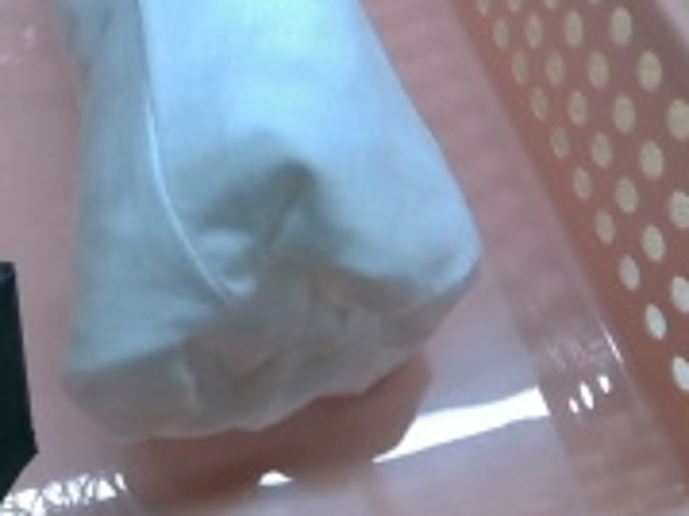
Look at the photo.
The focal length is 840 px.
Q1. What's the difference between how far the pink perforated basket at column 660, row 155 is and how far the surface at column 294, row 271 is from the camera? [inches]
A1. 1.8 inches

Q2. which one closer to camera, the surface at column 1, row 217 or the rolled white towel at column 244, row 113?
A2. the rolled white towel at column 244, row 113

Q3. need distance the rolled white towel at column 244, row 113 to the pink perforated basket at column 660, row 155
[inches]
A3. 4.4 inches

Q4. What's the z-distance of the surface at column 402, row 213 from the camera? [inches]
A4. 6.5 inches

Q5. the surface at column 367, row 329 further than 4 inches from cam
A5. yes

